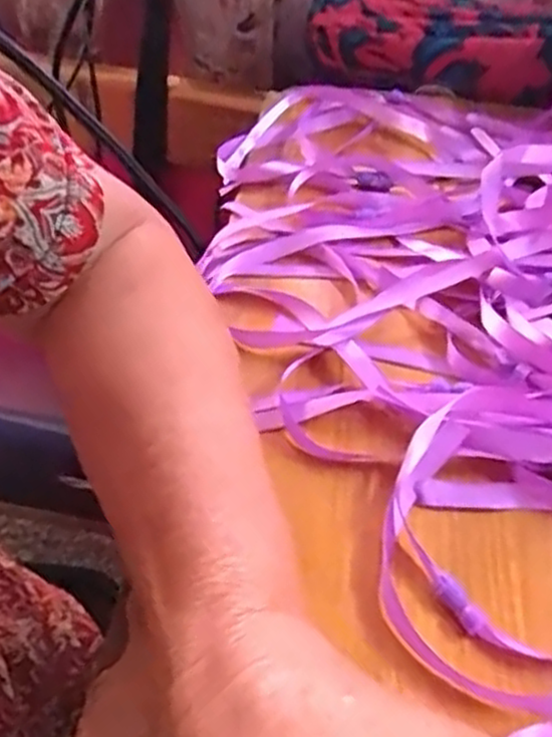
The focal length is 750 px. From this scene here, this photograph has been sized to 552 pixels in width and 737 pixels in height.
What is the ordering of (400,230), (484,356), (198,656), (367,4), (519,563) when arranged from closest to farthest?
(198,656), (519,563), (484,356), (400,230), (367,4)

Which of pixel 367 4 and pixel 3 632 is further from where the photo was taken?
pixel 367 4

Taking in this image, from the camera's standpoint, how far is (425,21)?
49.6cm

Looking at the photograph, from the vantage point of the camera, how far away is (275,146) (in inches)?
18.92

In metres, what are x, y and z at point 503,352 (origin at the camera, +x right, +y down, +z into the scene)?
(0.101, -0.007, 0.328)

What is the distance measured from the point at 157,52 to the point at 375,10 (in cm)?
16.2

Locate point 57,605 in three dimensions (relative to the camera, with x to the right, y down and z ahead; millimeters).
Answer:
(-130, 142, 449)

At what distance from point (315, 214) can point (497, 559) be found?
0.720 ft

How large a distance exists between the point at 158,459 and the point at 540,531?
0.15m

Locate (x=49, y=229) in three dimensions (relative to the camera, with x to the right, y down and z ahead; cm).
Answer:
(-8.1, -5.0, 26.8)

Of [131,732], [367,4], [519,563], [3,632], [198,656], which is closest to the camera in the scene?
[198,656]

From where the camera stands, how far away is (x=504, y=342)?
0.33 meters

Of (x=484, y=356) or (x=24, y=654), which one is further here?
(x=24, y=654)

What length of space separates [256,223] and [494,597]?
244 millimetres

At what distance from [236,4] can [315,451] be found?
1.307 feet

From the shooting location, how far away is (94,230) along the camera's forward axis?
0.28 meters

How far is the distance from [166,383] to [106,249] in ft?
0.24

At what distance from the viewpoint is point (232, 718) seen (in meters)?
0.14

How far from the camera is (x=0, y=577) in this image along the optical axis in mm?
404

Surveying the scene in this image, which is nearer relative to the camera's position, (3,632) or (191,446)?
(191,446)

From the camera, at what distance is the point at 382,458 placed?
0.992ft

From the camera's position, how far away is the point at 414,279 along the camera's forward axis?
0.36 metres

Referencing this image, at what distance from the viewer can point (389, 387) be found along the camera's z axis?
0.31 metres
